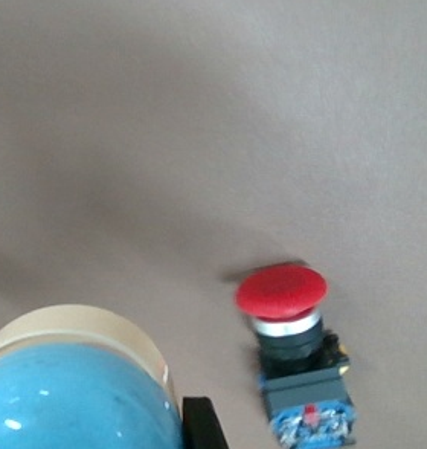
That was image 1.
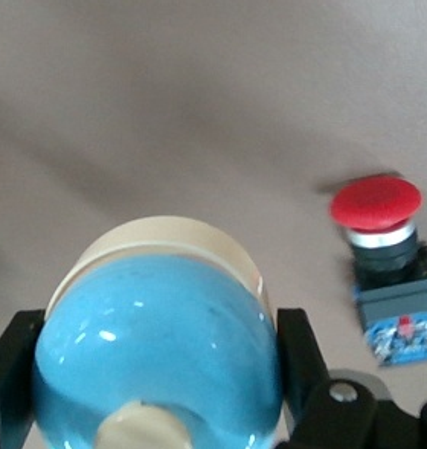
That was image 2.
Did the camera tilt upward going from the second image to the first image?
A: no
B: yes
B: yes
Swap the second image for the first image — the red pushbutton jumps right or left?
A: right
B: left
B: left
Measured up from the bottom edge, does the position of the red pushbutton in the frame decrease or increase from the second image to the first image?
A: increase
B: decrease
B: decrease
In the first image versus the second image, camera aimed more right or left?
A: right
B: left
A: right
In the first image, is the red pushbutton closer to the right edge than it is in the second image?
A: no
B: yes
A: no
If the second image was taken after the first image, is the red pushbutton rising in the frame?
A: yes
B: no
A: yes
